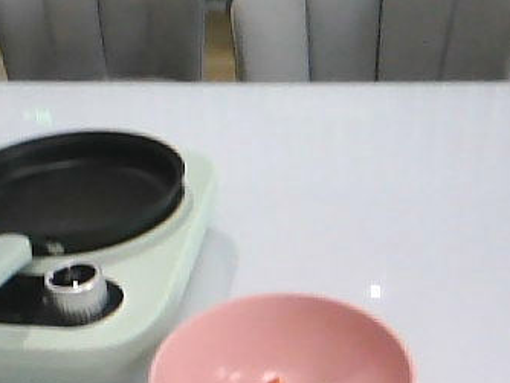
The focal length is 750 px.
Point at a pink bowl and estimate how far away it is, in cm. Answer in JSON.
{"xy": [315, 342], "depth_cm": 43.0}
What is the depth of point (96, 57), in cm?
178.2
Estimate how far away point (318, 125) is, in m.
0.775
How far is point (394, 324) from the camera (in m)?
0.497
